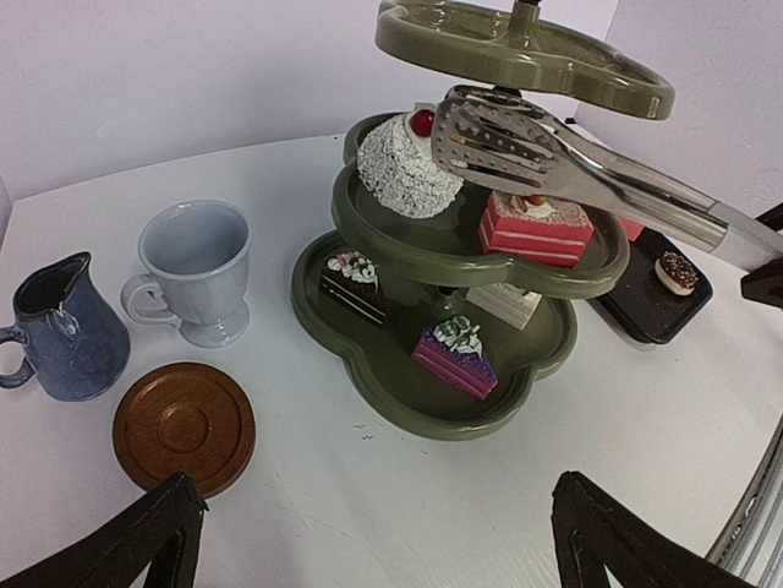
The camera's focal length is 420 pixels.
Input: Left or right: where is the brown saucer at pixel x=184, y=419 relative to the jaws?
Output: left
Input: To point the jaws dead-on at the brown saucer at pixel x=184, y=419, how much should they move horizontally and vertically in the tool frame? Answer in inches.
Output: 5.7 inches to the left; 4.7 inches down
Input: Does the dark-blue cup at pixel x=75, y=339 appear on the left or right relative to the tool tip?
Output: left
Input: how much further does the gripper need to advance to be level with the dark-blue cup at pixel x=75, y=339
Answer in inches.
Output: 5.7 inches
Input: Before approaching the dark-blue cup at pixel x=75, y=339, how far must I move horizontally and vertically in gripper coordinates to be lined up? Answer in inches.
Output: 8.8 inches to the left; 2.1 inches down
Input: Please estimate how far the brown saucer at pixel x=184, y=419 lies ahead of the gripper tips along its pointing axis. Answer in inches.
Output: 5.6 inches
